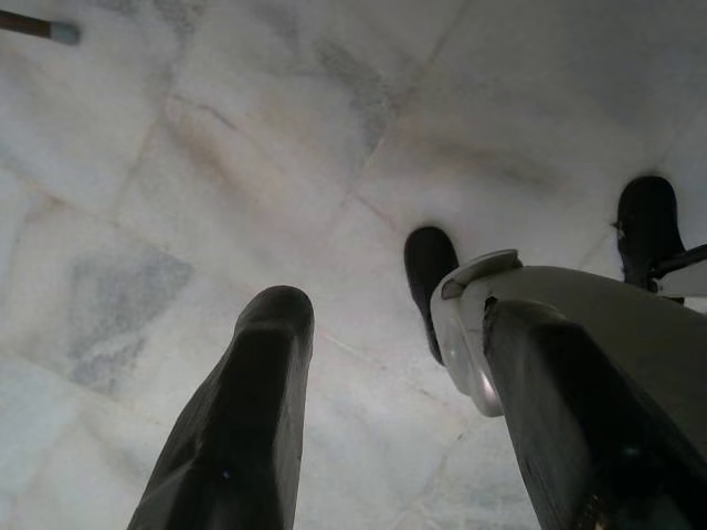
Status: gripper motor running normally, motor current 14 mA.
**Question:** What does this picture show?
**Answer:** Two gripper fingers point out over a marble-look tiled floor, with a smooth curved object partly hidden behind the right finger and the end of a stick in the top left corner.

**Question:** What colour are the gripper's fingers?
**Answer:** Black

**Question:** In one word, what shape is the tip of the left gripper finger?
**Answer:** Rounded

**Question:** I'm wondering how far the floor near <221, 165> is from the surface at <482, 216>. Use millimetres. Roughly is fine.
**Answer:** 368mm.

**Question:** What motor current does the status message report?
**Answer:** The reported motor current is 14 mA.

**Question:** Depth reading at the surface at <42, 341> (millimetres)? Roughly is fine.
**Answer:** 696mm.

